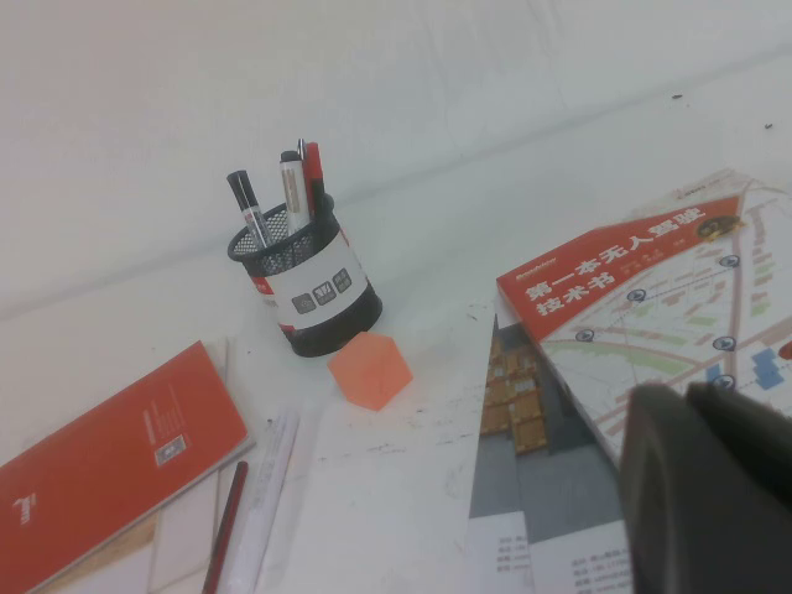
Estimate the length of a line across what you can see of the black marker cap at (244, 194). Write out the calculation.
True size ≈ 2.9 cm
Edges: (234, 172), (250, 207)
Apparent size = √((250 - 234)² + (207 - 172)²) = 38 px
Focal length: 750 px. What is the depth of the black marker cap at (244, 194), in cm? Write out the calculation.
Depth = focal length × true size / apparent size = 750 × 2.9 / 38 = 57.2 cm
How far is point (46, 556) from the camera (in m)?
0.497
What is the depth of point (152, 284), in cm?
92.7
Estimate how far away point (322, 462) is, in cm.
46.3
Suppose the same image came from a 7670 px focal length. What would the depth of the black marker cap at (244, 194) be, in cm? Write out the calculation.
Depth = focal length × true size / apparent size = 7670 × 2.9 / 38 = 585.3 cm
